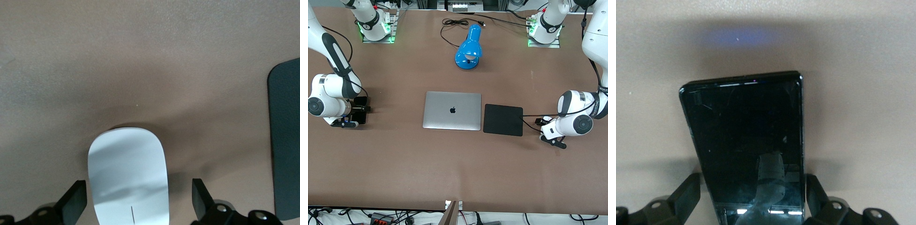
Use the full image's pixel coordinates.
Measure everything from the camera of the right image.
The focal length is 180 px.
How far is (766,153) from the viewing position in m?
0.120

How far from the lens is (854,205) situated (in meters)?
0.158

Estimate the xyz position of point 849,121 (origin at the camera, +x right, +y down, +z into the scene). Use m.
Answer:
(0.056, 0.006, 0.121)

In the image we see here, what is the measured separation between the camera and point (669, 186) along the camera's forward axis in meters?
0.145

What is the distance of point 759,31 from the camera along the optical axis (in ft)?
0.318

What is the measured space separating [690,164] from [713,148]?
0.103 feet

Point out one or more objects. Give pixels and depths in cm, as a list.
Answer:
- phone [747, 140]: 11.7 cm

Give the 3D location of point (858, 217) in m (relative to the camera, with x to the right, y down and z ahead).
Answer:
(0.051, 0.059, 0.101)

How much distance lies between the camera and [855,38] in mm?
99

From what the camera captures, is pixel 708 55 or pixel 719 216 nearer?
pixel 708 55

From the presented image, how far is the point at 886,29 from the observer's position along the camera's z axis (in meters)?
0.097

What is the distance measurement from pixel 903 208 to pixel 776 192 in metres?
0.120

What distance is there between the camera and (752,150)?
11.9cm

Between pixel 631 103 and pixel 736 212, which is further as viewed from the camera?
pixel 736 212

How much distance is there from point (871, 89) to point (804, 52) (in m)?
0.049

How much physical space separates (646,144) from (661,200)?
0.041 metres

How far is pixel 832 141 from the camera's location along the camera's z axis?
0.420 ft

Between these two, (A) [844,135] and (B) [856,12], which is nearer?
(B) [856,12]
